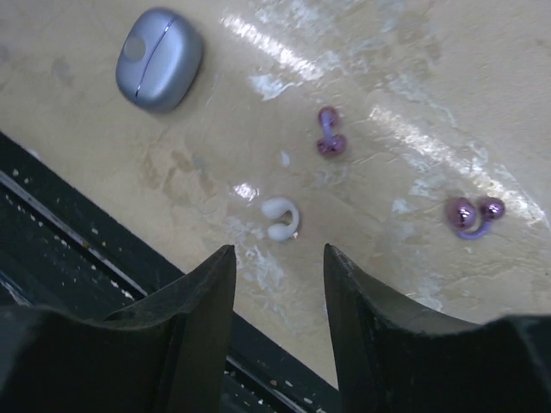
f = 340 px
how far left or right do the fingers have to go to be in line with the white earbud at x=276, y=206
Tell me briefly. Around 0.2 cm left.
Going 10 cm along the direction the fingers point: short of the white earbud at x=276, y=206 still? No.
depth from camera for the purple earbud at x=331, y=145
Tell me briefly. About 19.3 cm from the camera.
